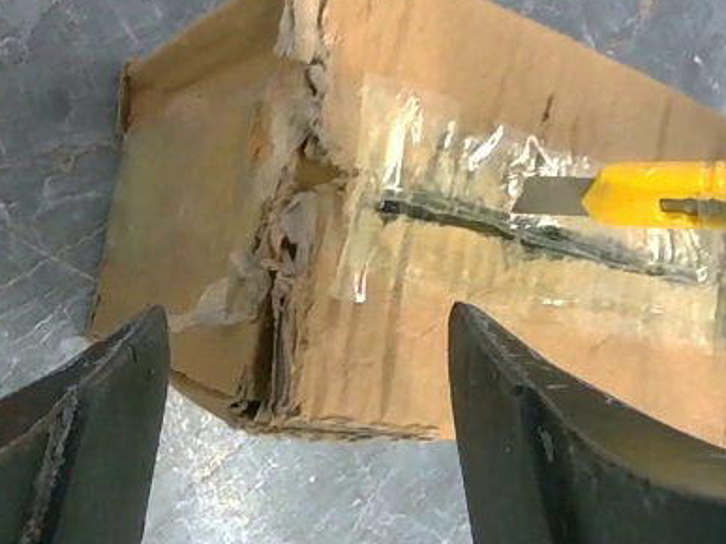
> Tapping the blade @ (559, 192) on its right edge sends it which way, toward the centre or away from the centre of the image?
Toward the centre.
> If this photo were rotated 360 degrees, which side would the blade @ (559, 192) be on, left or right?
Right.
